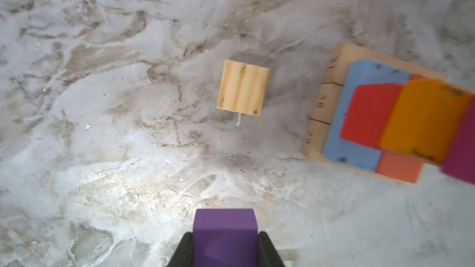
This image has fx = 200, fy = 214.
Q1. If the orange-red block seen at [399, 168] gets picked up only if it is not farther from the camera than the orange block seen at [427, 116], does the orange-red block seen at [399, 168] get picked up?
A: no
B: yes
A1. A

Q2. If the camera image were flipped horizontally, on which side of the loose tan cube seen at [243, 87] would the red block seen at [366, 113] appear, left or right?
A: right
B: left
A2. B

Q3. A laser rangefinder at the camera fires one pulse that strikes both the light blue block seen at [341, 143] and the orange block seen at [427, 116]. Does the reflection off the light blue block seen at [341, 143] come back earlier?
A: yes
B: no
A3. B

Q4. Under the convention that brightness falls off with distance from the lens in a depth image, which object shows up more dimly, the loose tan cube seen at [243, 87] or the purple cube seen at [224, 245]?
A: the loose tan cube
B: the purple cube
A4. A

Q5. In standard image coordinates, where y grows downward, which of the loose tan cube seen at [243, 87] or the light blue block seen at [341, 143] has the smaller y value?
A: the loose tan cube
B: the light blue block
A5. A

